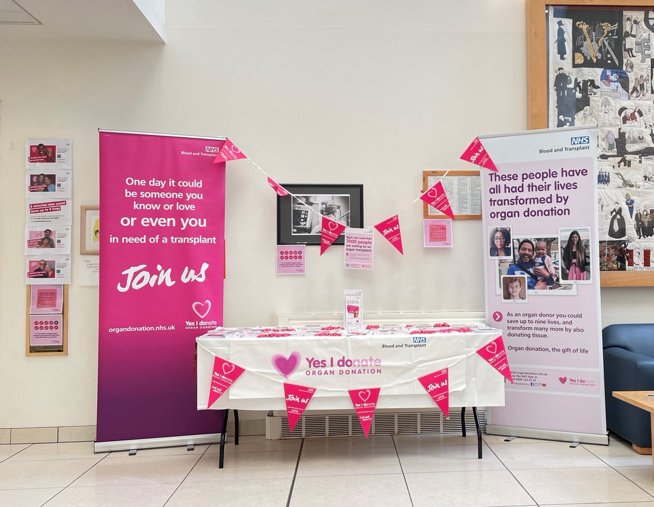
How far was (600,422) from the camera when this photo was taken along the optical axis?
3.12 meters

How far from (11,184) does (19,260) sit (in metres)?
0.53

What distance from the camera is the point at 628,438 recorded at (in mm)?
3055

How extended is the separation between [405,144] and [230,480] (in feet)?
8.09

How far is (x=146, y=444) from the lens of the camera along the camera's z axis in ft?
10.4

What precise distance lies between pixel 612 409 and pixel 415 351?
148 centimetres

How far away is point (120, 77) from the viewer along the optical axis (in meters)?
3.50

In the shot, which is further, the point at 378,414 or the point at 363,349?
the point at 378,414

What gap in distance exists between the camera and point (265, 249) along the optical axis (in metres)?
3.52

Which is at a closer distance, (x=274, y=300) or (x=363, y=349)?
(x=363, y=349)

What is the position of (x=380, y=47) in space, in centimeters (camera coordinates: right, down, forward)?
(39, -149, 361)

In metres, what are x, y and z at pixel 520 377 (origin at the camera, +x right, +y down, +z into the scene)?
(1.28, 0.82, 3.31)

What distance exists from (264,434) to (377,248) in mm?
1525

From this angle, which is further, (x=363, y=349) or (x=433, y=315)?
(x=433, y=315)

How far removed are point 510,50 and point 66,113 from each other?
321cm

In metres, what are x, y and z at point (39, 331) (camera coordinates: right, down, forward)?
(-1.96, 0.53, 3.39)

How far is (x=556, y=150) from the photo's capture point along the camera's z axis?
10.8 ft

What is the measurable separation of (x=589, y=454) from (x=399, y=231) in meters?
1.78

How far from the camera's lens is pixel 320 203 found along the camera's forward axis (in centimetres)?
354

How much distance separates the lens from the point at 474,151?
132 inches

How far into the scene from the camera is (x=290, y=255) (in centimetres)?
351
